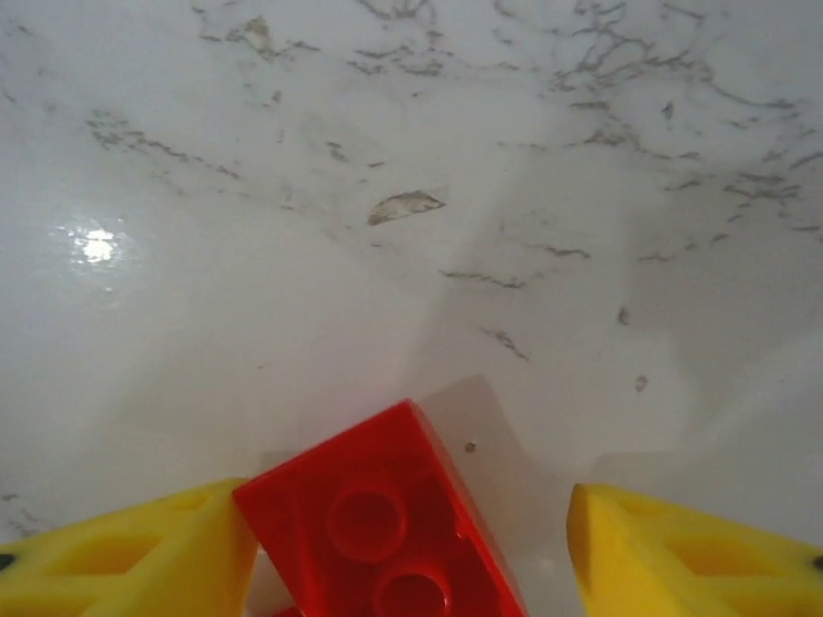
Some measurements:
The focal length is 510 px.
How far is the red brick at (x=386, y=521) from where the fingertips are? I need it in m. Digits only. 0.010
